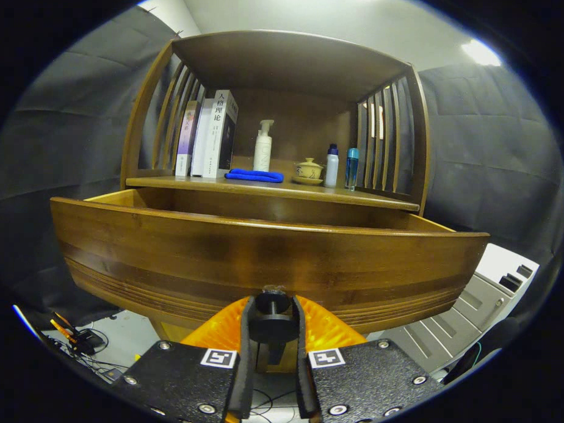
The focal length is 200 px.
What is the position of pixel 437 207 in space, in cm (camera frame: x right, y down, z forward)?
(89.9, -3.5, 89.0)

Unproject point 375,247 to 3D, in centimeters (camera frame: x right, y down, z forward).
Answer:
(7.3, 3.2, 14.2)

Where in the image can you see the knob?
[271,307]

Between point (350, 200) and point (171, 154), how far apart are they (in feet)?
1.40

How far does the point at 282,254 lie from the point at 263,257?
14 millimetres

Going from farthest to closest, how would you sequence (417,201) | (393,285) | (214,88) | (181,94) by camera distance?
(214,88)
(181,94)
(417,201)
(393,285)

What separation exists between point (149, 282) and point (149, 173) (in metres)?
0.30

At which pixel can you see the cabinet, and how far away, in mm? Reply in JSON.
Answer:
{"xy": [274, 110], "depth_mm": 573}

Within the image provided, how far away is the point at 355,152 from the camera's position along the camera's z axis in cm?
53.1

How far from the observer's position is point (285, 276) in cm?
14.2

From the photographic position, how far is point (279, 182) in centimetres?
47.7

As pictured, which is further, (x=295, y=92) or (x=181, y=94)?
(x=295, y=92)

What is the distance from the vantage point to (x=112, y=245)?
0.429 ft

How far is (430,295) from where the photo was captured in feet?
0.52

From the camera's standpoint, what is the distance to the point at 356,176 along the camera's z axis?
563mm

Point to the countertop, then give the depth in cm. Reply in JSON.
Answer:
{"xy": [268, 188], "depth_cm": 29.1}

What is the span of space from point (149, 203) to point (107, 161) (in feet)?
2.17

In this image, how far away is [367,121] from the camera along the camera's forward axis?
1.676ft

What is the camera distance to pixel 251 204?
398 millimetres

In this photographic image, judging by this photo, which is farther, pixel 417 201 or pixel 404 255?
pixel 417 201
